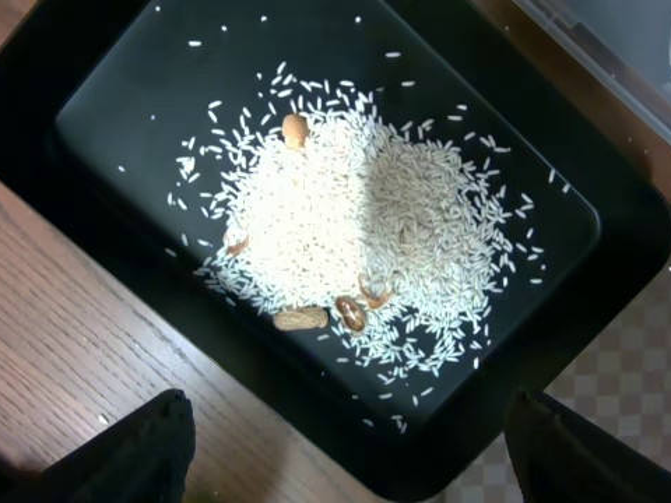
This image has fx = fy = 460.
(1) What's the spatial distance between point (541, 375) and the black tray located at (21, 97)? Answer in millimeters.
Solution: 271 mm
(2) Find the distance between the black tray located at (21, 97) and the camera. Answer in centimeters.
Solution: 20.6 cm
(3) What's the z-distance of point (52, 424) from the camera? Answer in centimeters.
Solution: 25.1 cm
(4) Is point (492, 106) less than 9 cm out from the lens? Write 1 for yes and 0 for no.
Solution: 0
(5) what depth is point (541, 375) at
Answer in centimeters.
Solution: 21.2 cm
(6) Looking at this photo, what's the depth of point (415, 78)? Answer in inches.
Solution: 8.8 in
